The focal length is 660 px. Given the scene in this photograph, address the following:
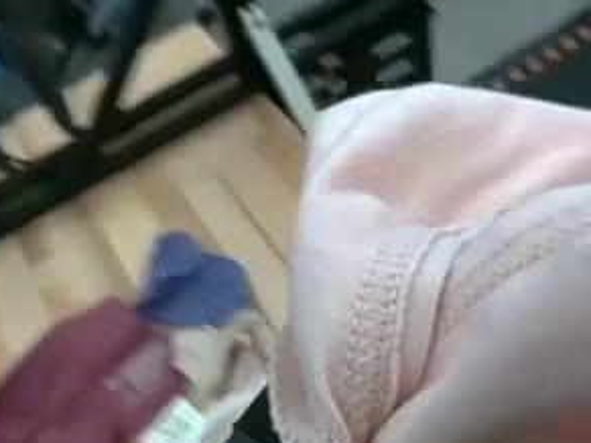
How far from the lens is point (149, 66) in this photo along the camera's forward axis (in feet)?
2.673

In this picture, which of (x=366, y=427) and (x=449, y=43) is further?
(x=449, y=43)

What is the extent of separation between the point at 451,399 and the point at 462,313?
0.011 meters

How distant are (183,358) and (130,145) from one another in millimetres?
272

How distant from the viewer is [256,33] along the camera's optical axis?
0.681 metres

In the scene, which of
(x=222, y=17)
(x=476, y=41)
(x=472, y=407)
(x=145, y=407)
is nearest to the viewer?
(x=472, y=407)

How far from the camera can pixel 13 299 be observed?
2.097 ft

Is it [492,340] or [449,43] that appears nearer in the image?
[492,340]

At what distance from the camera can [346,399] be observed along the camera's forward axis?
0.255 feet

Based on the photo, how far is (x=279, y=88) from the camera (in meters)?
0.709

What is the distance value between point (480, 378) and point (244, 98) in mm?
696

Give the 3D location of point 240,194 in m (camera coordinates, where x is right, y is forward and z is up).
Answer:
(-0.056, 0.669, 0.027)

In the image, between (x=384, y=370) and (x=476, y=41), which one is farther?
(x=476, y=41)

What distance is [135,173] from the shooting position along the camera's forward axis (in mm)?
714

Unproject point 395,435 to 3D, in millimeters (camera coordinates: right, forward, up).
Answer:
(11, 71, -24)

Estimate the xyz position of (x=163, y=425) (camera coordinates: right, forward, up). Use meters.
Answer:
(-0.109, 0.528, -0.168)

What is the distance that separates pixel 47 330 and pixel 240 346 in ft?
0.620

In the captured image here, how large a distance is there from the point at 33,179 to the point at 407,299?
27.73 inches

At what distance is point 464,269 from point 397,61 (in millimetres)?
773

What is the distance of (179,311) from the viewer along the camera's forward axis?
1.912ft

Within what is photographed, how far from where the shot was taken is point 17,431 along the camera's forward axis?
1.747ft

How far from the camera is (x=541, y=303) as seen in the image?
3.13 inches

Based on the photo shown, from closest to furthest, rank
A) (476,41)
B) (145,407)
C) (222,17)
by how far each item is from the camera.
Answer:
(145,407) → (222,17) → (476,41)
